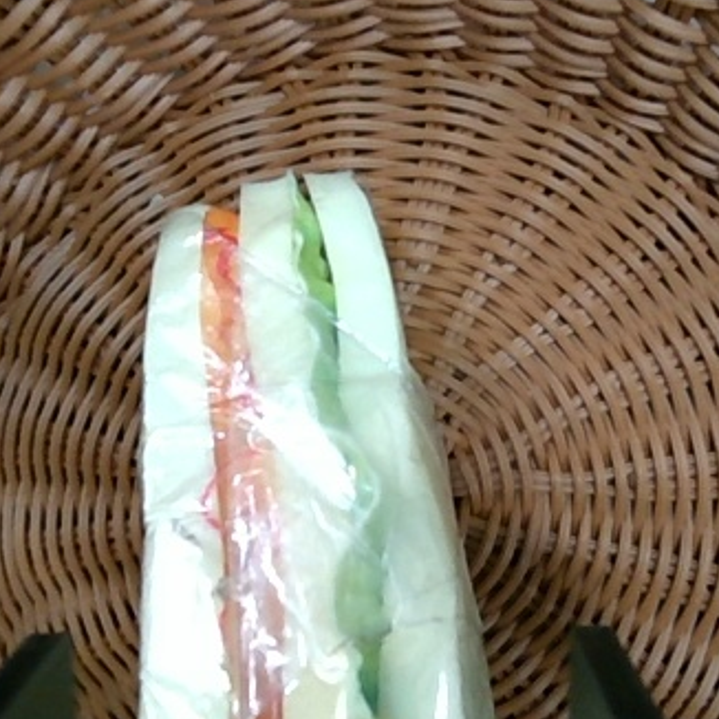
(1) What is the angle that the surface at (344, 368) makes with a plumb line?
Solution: About 46°.
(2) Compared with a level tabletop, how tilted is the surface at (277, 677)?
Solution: About 37°.
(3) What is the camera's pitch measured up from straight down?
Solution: About 8°.
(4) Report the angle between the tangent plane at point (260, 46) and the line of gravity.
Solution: About 35°.
